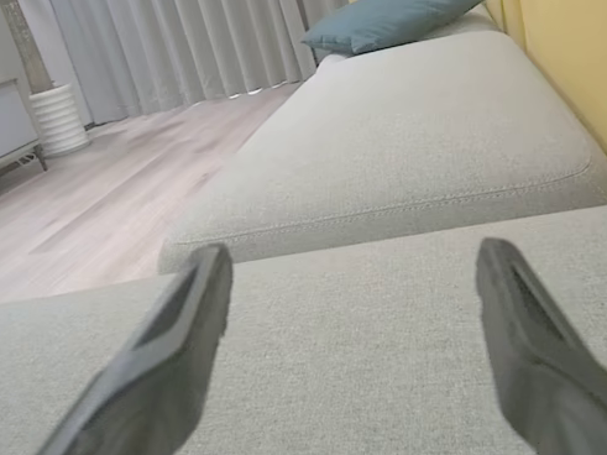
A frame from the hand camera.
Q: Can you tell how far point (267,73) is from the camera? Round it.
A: 3.95 m.
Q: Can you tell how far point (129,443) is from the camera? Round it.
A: 0.08 m.
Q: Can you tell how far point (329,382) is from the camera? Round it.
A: 0.32 m.
